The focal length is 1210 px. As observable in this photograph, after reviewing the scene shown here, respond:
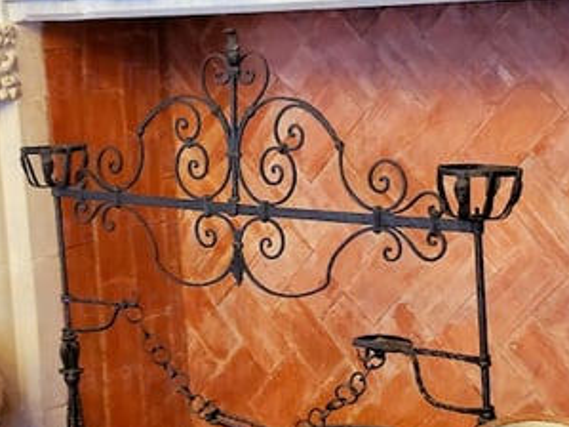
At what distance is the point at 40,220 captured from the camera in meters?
2.70

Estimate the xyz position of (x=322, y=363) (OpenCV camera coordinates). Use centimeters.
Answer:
(9, 35, 282)

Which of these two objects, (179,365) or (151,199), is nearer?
(151,199)

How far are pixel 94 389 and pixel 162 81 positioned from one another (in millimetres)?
753

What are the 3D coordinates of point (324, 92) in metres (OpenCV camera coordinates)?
(0.09, -0.26, 2.67)

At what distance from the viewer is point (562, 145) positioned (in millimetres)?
2329

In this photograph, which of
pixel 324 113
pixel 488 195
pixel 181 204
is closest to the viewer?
pixel 488 195

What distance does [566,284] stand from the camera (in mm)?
2367

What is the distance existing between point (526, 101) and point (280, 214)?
1.95 feet

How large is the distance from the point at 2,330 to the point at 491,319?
109cm

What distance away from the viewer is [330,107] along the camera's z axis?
2.67 m

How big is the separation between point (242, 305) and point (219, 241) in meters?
0.17

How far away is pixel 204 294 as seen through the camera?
3.02 metres

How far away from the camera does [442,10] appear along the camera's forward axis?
2.46 metres

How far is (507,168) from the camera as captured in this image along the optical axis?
1.85 metres

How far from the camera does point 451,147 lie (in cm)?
248

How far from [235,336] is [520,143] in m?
0.94

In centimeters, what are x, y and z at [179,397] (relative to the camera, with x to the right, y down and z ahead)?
(-27, 47, 310)

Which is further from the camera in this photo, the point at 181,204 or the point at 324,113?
the point at 324,113

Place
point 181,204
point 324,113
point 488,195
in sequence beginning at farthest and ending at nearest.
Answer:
point 324,113
point 181,204
point 488,195

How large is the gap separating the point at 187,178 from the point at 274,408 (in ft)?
1.97

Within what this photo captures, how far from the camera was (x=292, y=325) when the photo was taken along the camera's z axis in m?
2.86

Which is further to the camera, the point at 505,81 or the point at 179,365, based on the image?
the point at 179,365
